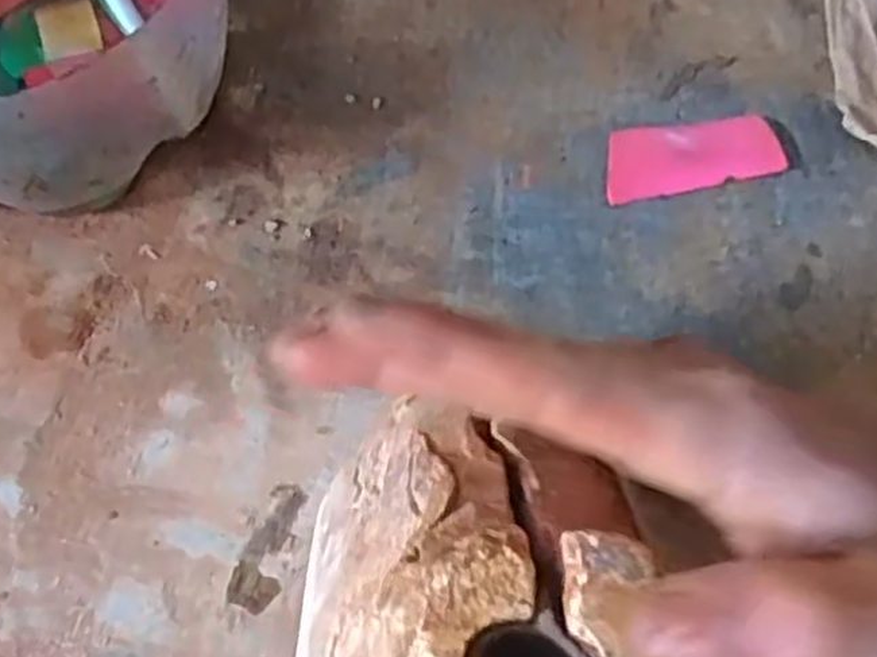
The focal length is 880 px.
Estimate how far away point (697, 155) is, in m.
0.53
